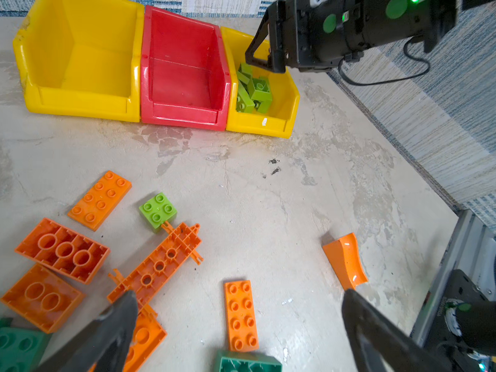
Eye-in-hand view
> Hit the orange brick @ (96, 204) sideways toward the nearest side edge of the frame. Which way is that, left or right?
left
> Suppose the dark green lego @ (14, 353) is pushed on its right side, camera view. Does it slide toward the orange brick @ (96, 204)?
no
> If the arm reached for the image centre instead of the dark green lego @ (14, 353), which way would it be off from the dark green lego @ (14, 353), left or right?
right
